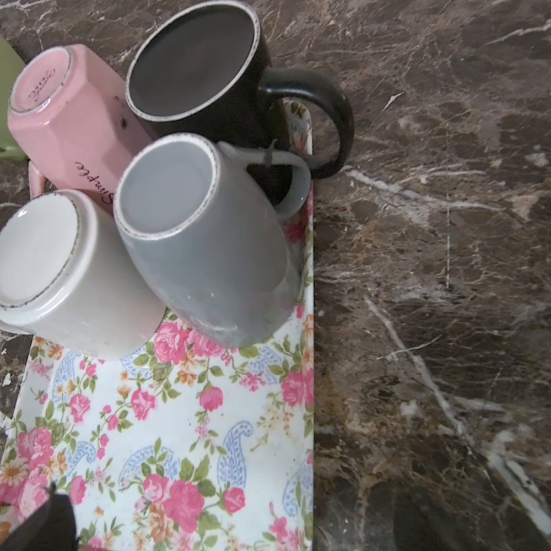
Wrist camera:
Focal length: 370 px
(1) In this shot, which object is closer to the gripper's fingertips, the white mug at (67, 291) or the pink mug at (74, 125)?
Solution: The white mug.
(2) In the photo, does the floral tray at (169, 435) lie right or left of the pink mug at (74, 125)?
Solution: Right.
(3) On the screen, which way vertically is the floral tray at (169, 435) from the white mug at (67, 291)? Up or down?
Solution: Down.
